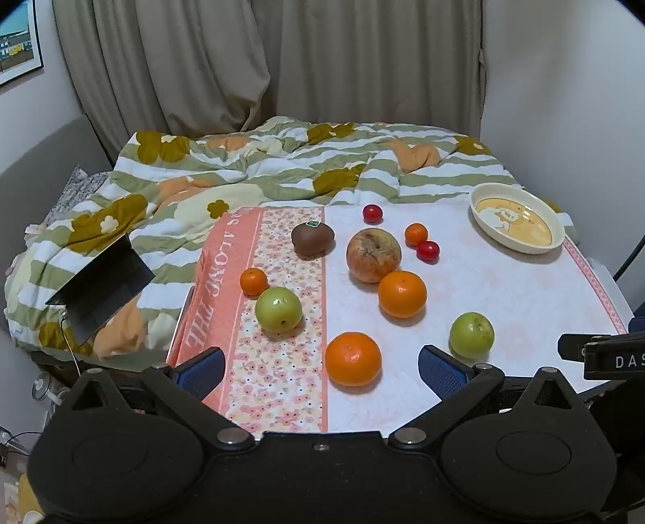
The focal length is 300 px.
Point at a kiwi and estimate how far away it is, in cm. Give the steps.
Position in the image: (313, 239)
Edges: (293, 245), (334, 233)
Apparent size = √((334 − 293)² + (245 − 233)²) = 43 px
Physical size ≈ 6.2 cm
Distance = focal length × physical size / apparent size = 300 × 6.2 / 43 = 43.3 cm
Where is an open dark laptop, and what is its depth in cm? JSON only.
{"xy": [100, 288], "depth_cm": 69.0}
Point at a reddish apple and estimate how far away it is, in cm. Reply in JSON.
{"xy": [373, 254], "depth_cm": 36.0}
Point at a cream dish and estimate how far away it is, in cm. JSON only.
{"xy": [516, 218], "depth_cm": 47.7}
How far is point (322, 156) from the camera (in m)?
1.06
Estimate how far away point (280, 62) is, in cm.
115.4
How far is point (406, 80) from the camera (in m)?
1.26
